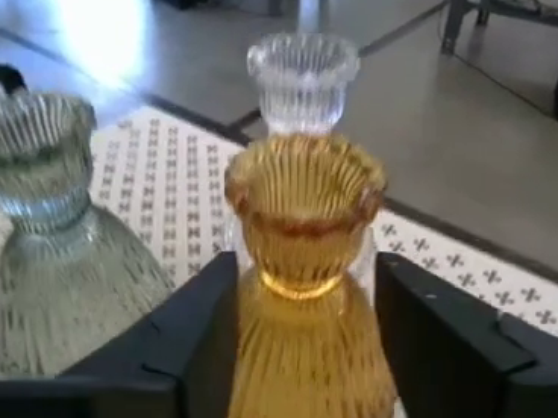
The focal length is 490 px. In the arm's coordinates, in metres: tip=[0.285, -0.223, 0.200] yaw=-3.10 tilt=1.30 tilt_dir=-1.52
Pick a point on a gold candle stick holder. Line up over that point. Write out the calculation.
Gold candle stick holder: at (311, 409)
Where the gripper would land: (318, 276)
Gap right in the picture ≈ -0.001 m
Gap up in the picture ≈ -0.010 m
Picture right, in the arm's axes = (cos(yaw), sin(yaw)) = (cos(-3.10), sin(-3.10)) = (-0.999, -0.042)
Picture up, in the arm's axes = (-sin(yaw), cos(yaw)) = (0.042, -0.999)
Move = gap right × picture right + gap up × picture up = -0.001 × (-0.999, -0.042) + (-0.010) × (0.042, -0.999) = (0.001, 0.010) m
New position = tip + move = (0.285, -0.223) + (0.001, 0.010) = (0.286, -0.213) m
Distance to move = √(0.001² + 0.010²) = 0.010 m
Already lined up (within 0.02 m)? 0.010 < 0.02, so yes
